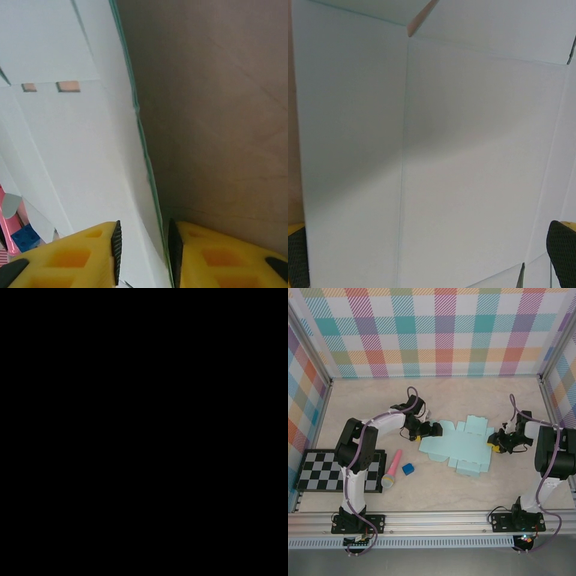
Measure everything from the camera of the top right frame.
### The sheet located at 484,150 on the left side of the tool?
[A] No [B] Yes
[A]

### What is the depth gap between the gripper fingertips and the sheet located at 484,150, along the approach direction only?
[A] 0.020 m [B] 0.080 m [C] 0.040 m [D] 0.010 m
[C]

